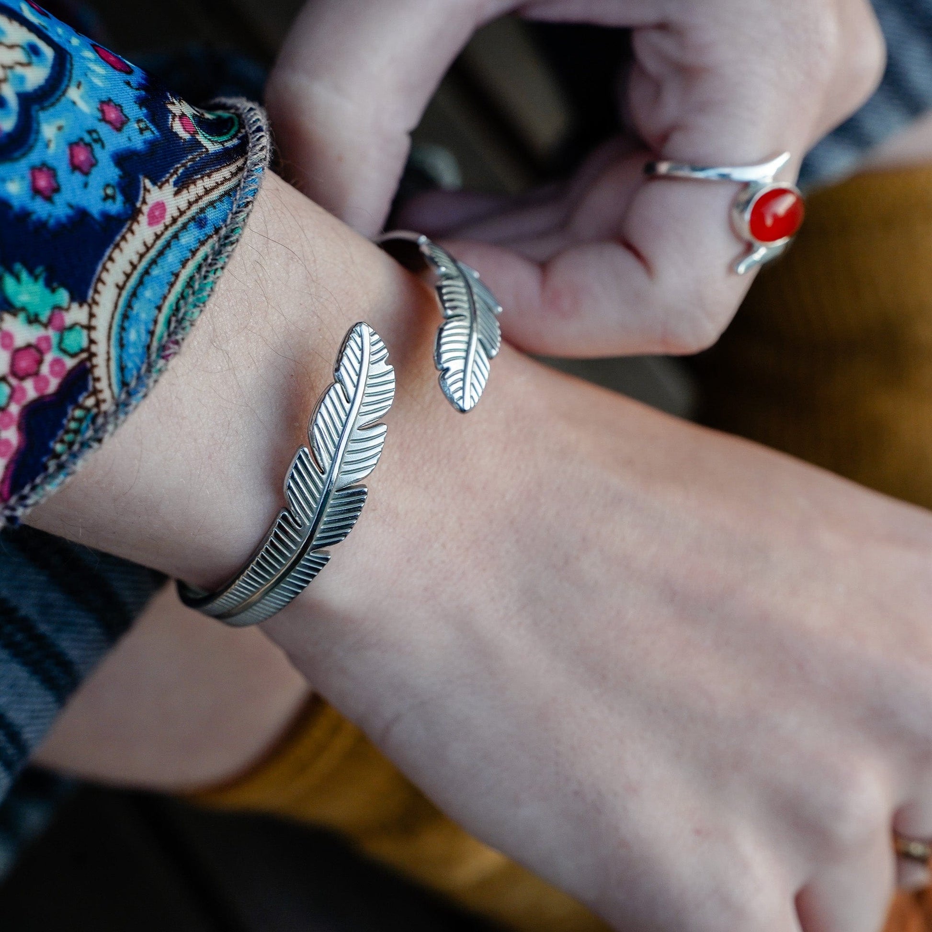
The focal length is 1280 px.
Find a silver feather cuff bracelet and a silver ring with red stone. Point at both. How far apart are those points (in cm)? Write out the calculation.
Silver feather cuff bracelet: at (315, 488), depth ≈ 17.0 cm
Silver ring with red stone: at (752, 204), depth ≈ 19.8 cm
Offset in the image plane ≈ 7.8 cm
Depth offset = 19.8 - 17.0 = 2.8 cm
Straight-line distance = sqrt(offset in the image plane^2 + depth offset^2) = sqrt(7.8^2 + 2.8^2) = 8.3 cm
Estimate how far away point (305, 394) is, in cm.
17.5
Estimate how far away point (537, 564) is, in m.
0.200
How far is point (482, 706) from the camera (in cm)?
20.0
